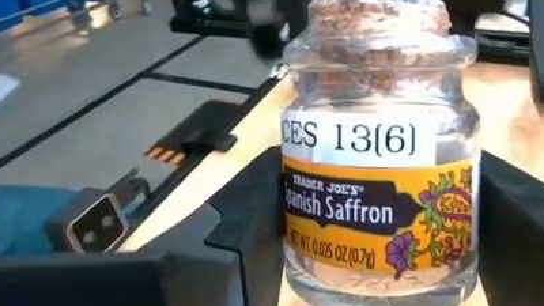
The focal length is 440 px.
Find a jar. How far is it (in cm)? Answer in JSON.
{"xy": [380, 119], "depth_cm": 7.6}
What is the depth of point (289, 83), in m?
0.59
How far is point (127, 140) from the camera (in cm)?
192.3
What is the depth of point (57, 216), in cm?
32.6
